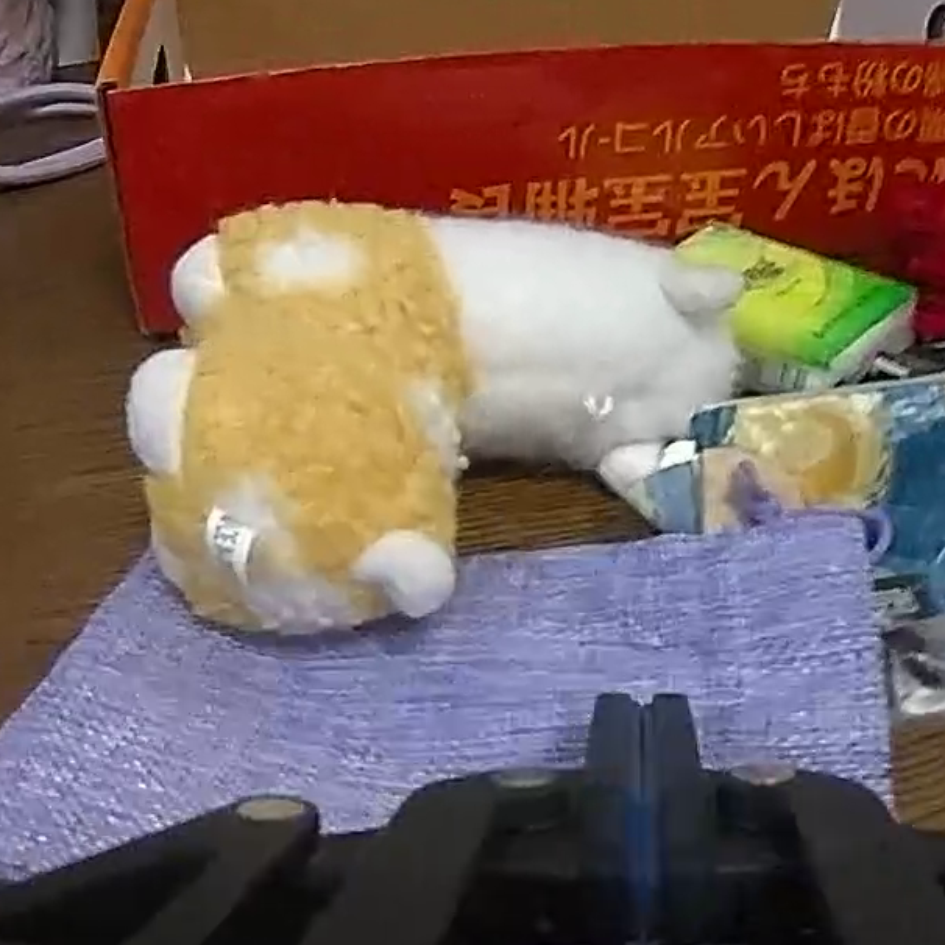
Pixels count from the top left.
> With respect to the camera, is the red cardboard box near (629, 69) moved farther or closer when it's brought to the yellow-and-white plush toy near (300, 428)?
Closer
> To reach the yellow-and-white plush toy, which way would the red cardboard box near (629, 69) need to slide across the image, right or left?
Left
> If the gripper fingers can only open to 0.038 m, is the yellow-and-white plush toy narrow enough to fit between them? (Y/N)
N
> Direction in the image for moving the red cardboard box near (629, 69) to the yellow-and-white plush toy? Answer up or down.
Down
